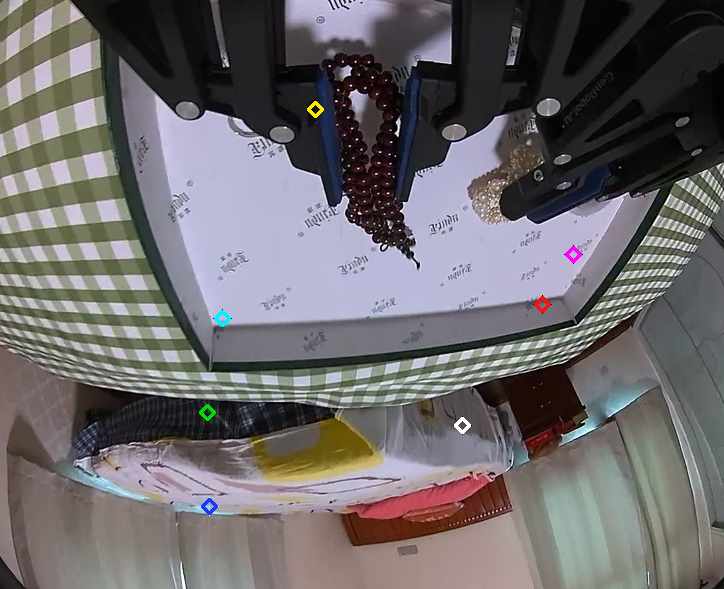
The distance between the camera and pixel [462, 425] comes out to 0.804 m.
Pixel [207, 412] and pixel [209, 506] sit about 1.041 m from each other.
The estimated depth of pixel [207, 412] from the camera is 0.546 m.
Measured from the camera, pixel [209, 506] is 1.103 m away.
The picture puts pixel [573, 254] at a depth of 0.226 m.
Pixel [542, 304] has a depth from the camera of 0.267 m.
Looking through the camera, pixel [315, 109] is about 0.065 m away.
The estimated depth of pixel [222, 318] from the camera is 0.206 m.
